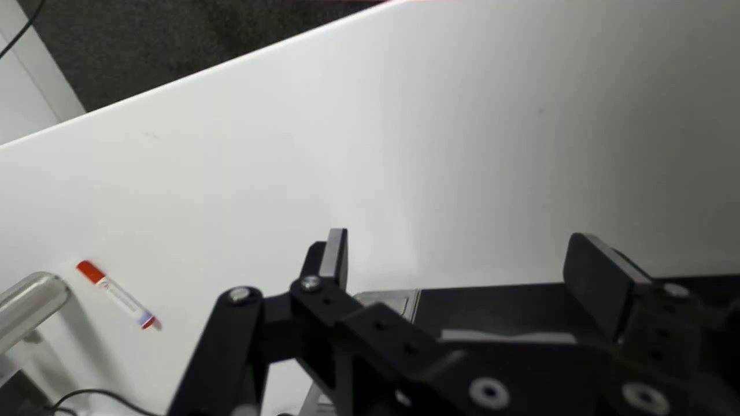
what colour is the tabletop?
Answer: white
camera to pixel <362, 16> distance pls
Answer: 314 millimetres
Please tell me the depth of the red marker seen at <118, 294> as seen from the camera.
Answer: 614 millimetres
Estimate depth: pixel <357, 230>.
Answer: 425 millimetres
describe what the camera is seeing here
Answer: A wrist camera view over a mostly empty pale table, with the black gripper open across the bottom of the frame. A marker lies on the left near a metallic cylindrical object and a cable. Behind the gripper there's a dark area with a grey-edged object next to it, and dark floor shows past the table edge at the top.
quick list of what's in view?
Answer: gripper, table, marker, metallic cylindrical object, cables, dark floor
